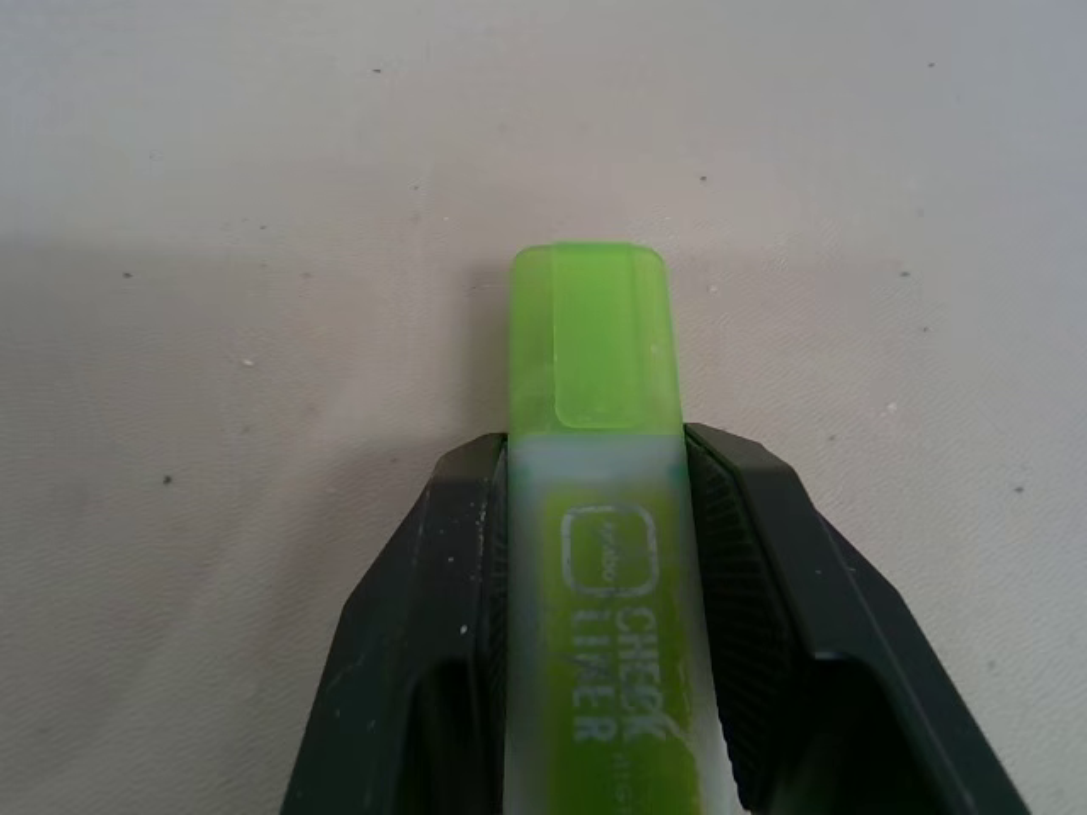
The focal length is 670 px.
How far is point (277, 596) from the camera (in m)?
0.09
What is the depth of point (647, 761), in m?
0.07
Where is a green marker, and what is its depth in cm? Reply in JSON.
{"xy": [613, 729], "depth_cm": 7.1}
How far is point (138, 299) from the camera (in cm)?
11.3
